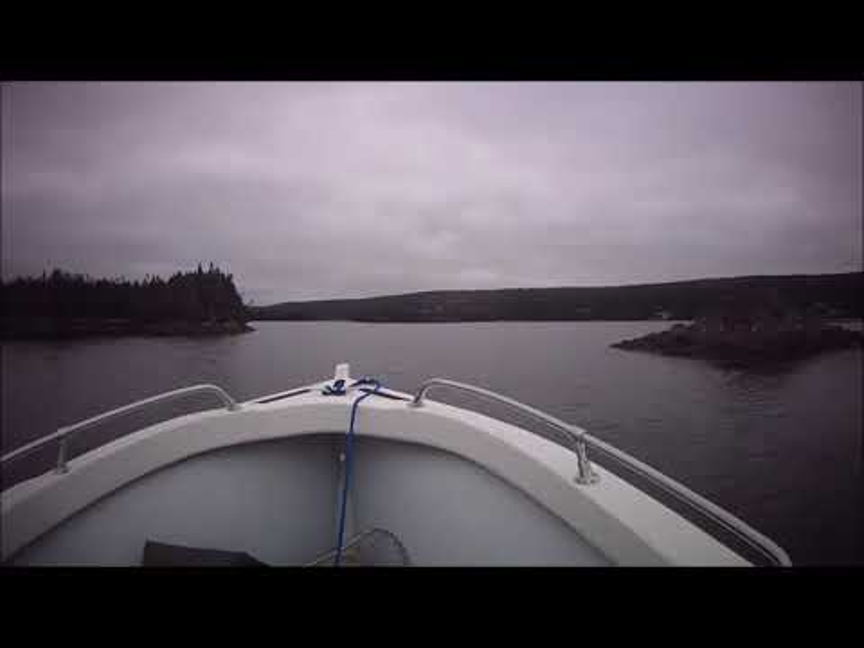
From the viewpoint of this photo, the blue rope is 165 cm away.
